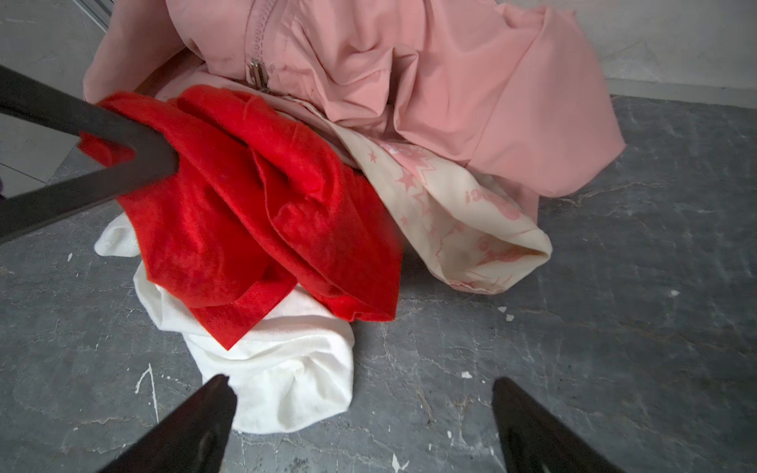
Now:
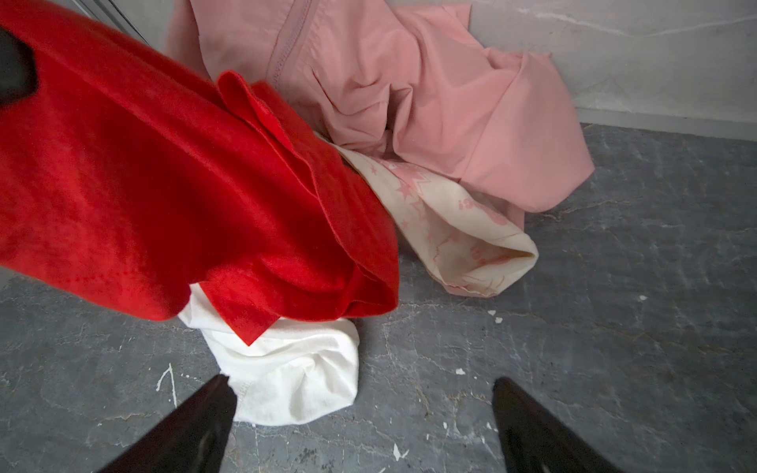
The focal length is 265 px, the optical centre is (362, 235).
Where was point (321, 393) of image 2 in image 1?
[312, 399]
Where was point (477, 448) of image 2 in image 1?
[485, 460]
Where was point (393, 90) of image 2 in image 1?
[396, 56]
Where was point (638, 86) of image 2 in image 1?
[672, 52]
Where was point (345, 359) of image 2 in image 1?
[338, 362]
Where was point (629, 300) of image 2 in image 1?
[658, 296]
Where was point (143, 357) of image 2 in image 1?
[121, 357]
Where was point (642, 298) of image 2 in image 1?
[674, 293]
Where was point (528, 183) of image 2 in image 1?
[549, 163]
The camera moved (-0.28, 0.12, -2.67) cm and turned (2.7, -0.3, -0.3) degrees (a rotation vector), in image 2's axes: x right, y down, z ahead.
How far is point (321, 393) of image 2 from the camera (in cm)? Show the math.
In image 1: (312, 399)
Lens distortion: small, but non-square pixels can throw off triangulation
Estimated depth ≈ 22.5 cm
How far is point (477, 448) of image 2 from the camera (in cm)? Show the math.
In image 1: (485, 460)
Lens distortion: small, but non-square pixels can throw off triangulation
Estimated depth ≈ 19.5 cm
